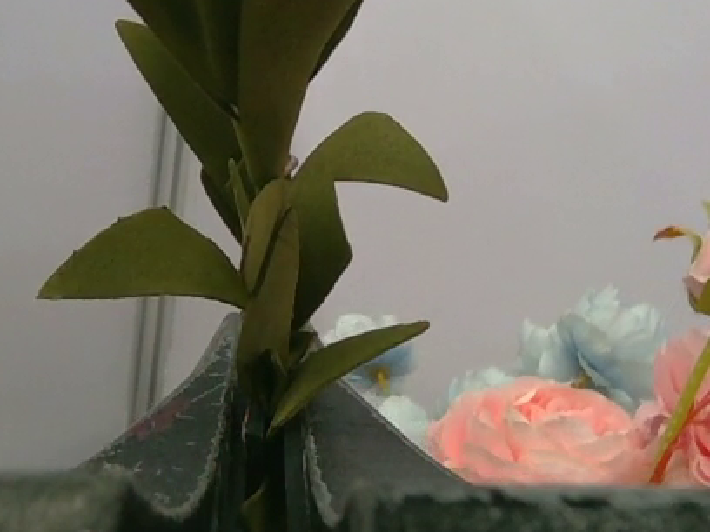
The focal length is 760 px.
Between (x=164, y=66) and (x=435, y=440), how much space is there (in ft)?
0.54

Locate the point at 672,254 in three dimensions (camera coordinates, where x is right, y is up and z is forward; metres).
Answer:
(0.214, 0.008, 0.528)

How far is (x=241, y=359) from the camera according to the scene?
0.11 metres

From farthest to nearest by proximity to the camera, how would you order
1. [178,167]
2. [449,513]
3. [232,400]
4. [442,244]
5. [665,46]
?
[178,167], [442,244], [665,46], [232,400], [449,513]

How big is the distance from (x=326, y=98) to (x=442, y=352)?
0.838 feet

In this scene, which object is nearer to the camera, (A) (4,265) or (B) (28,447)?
(A) (4,265)

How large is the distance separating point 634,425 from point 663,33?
381 mm

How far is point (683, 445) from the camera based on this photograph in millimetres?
198

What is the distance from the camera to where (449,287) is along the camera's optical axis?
63.4cm

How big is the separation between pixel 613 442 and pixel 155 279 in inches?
5.95

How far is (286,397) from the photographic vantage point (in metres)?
0.10

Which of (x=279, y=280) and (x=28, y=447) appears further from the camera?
(x=28, y=447)

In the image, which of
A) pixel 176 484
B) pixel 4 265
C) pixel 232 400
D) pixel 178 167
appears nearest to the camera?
pixel 176 484

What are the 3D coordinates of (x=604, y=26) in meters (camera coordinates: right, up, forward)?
(0.176, 0.170, 0.541)

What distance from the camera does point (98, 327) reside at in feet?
2.80

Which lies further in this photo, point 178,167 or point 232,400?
point 178,167

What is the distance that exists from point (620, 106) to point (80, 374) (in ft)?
2.10

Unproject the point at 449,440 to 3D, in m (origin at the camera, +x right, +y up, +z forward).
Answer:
(0.028, -0.052, 0.229)

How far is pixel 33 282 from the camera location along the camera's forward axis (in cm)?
77.2

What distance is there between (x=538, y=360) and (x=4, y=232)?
57.1cm

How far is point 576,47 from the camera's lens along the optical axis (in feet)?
1.82

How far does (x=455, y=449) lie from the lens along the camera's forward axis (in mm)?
226

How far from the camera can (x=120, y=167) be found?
807 mm
